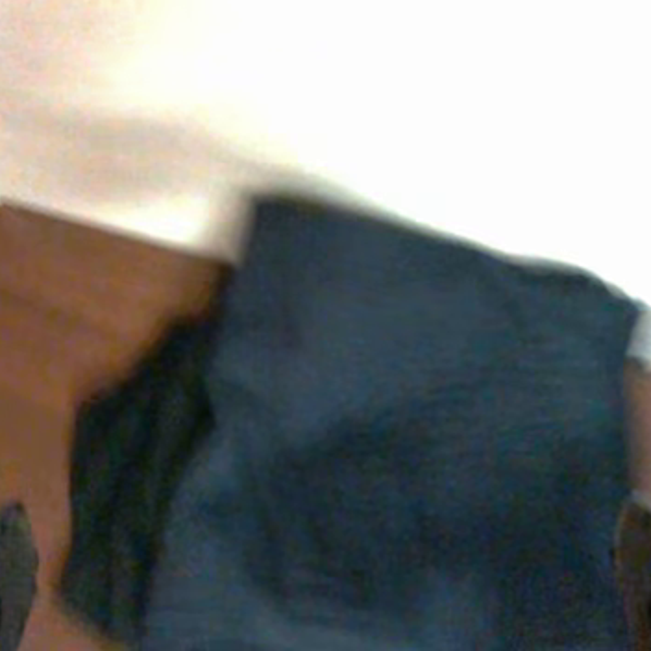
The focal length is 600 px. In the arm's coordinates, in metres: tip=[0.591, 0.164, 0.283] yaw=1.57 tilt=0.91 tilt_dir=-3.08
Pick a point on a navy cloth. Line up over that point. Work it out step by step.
Navy cloth: at (394, 503)
Where the gripper would land: (366, 587)
Error right in the image ≈ 0.016 m
Error up in the image ≈ 0.042 m
Image right, in the arm's axes = (cos(yaw), sin(yaw)) = (cos(1.57), sin(1.57)) = (0.001, 1.000)
Image up, in the arm's axes = (-sin(yaw), cos(yaw)) = (-1.000, 0.001)
Move = error right * image right + error up * image up = 0.016 * (0.001, 1.000) + 0.042 * (-1.000, 0.001) = (-0.042, 0.016) m
Target = tip + move = (0.591, 0.164) + (-0.042, 0.016) = (0.549, 0.180) m
Length of the move = sqrt((-0.042)^2 + 0.016^2) = 0.045 m
Lined up before the move (within 0.02 m)? 0.045 >= 0.02, so no
